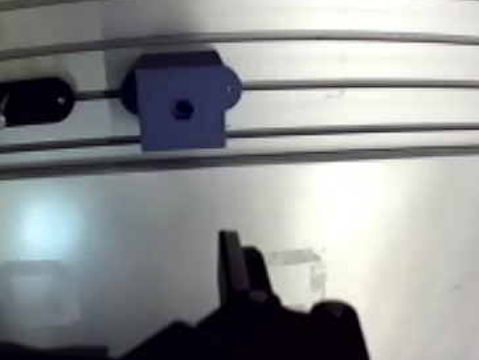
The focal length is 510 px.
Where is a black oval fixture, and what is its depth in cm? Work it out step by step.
Location: (27, 102)
Edge pixels: (23, 79), (27, 124)
Size in pixels = √((27 - 23)² + (124 - 79)²) = 45 px
True size ≈ 4.5 cm
Distance from the camera = focal length · true size / size in pixels = 510 · 4.5 / 45 = 51.0 cm
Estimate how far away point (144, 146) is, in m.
0.444
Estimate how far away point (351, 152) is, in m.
0.524
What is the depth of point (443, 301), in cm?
60.4
